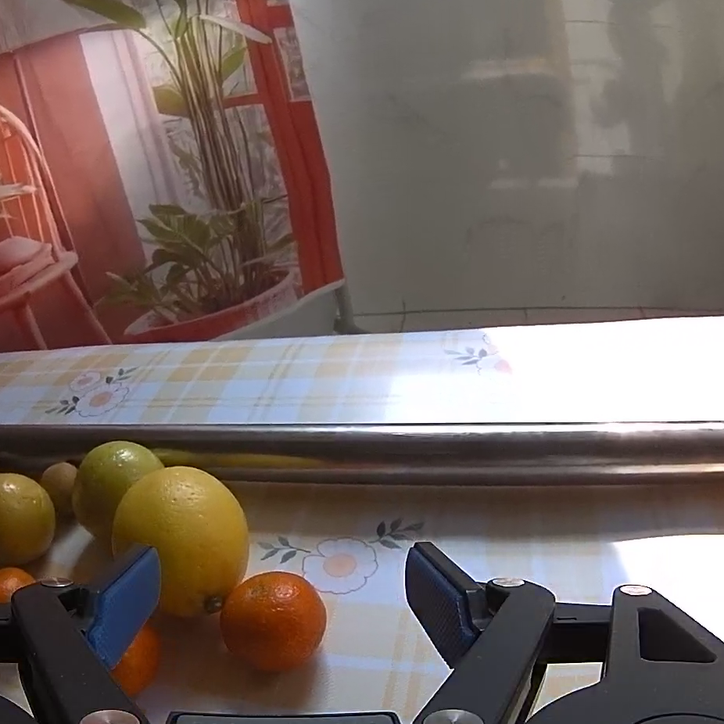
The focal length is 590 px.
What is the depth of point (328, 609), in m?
0.218
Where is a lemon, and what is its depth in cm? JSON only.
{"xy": [183, 539], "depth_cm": 20.3}
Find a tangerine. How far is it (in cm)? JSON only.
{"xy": [273, 619], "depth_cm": 18.7}
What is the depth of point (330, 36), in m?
1.029
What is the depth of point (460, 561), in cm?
22.1
